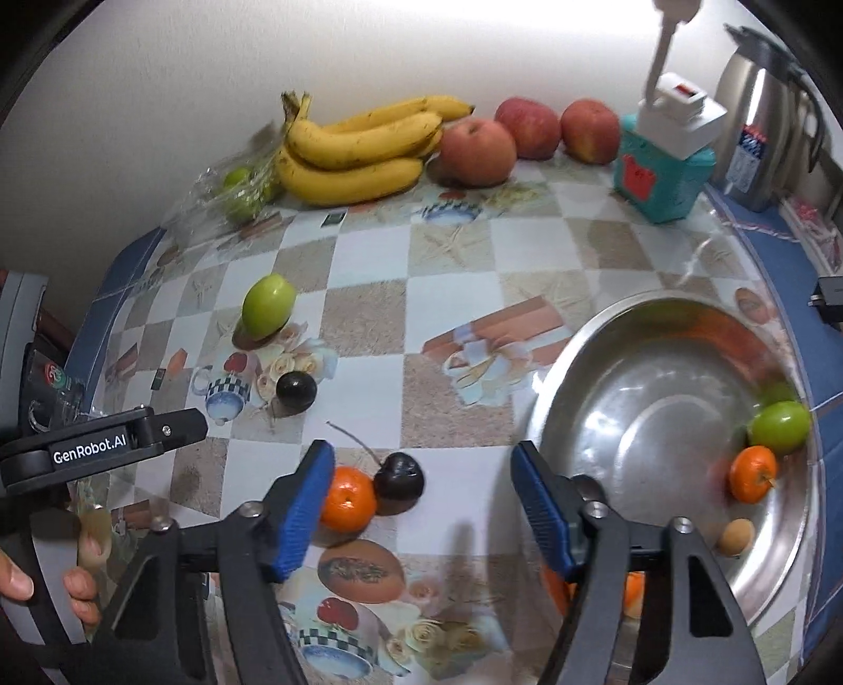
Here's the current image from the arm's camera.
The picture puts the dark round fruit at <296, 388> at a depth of 19.4 cm.
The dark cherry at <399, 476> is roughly 2.7 cm across.
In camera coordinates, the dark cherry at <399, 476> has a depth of 16.0 cm.
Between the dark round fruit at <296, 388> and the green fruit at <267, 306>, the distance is 7.2 cm.
